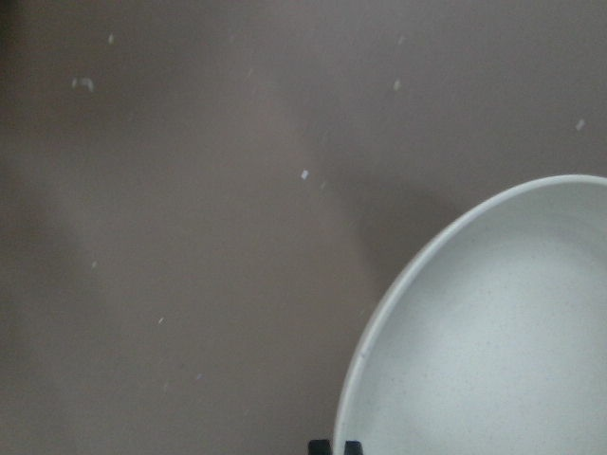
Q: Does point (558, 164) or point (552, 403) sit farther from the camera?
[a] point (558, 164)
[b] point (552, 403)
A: [a]
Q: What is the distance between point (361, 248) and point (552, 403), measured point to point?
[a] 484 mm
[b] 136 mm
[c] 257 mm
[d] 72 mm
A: [b]
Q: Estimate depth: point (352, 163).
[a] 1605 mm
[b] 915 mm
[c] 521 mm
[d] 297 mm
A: [d]
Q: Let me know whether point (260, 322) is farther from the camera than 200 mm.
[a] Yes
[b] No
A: [a]
